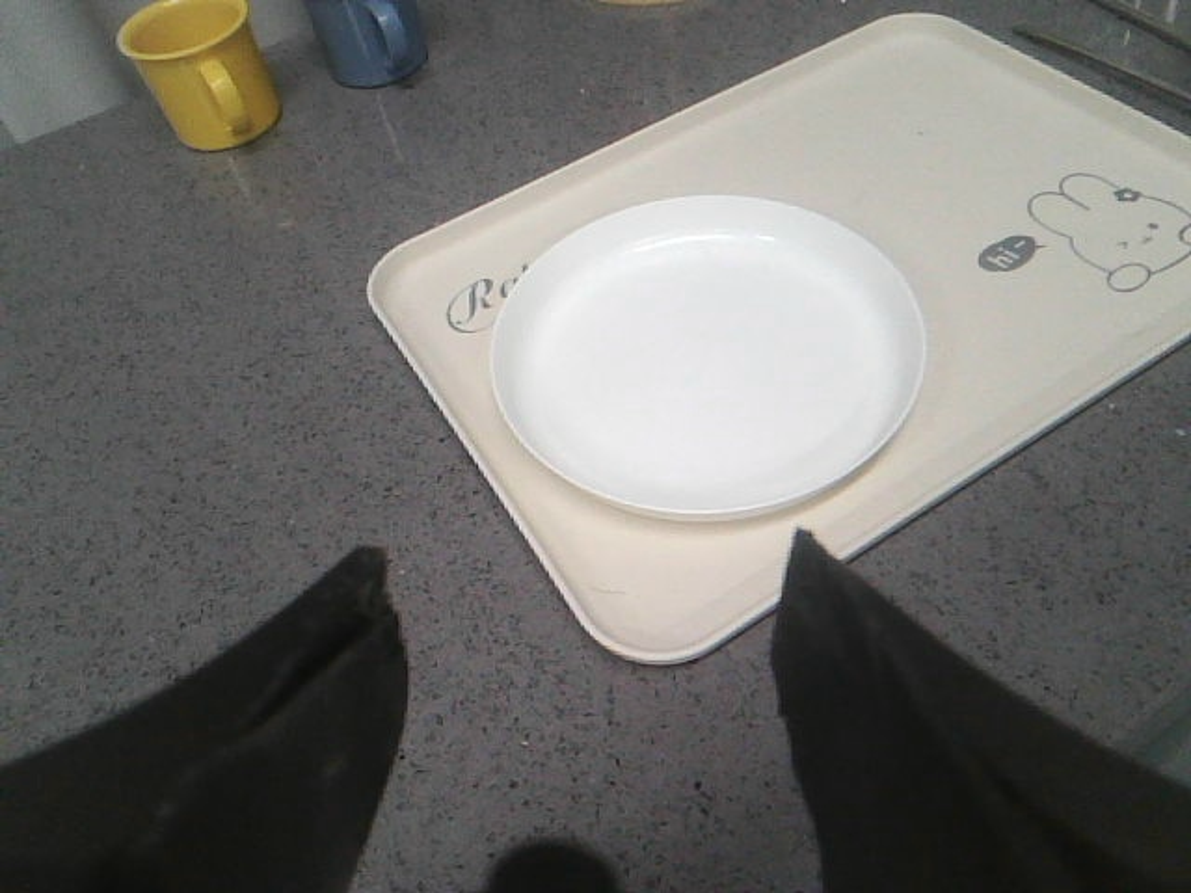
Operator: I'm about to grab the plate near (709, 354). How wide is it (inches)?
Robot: Somewhere near 7.1 inches.
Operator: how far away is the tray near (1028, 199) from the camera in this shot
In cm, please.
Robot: The tray near (1028, 199) sits about 44.9 centimetres away.
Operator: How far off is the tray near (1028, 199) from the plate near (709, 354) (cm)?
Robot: Just about 18.3 centimetres.
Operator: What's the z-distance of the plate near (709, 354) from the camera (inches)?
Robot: Close to 16.0 inches.
